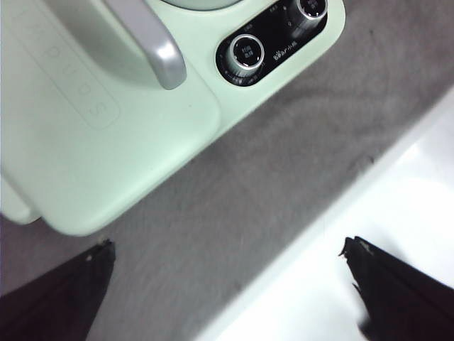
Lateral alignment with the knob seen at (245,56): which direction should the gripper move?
right
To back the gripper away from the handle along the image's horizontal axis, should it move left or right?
right
